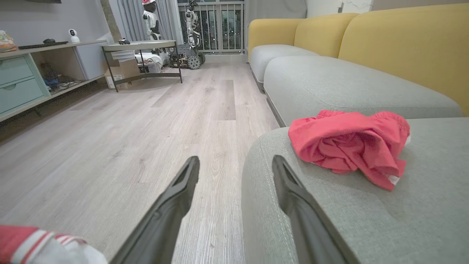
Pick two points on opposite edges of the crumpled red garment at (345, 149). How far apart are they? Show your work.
True size ≈ 10.4 cm
Edges: (338, 173), (358, 112)
Size in the image = √((358 - 338)² + (173 - 112)²) = 64 px
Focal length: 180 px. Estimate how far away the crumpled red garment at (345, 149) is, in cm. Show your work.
Distance from the camera = focal length × true size / size in the image = 180 × 10.4 / 64 = 29.2 cm
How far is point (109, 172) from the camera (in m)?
0.896
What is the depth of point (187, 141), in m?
1.121
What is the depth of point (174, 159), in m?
0.968
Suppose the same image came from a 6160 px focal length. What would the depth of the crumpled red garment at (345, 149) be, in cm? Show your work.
Distance from the camera = focal length × true size / size in the image = 6160 × 10.4 / 64 = 1001.0 cm
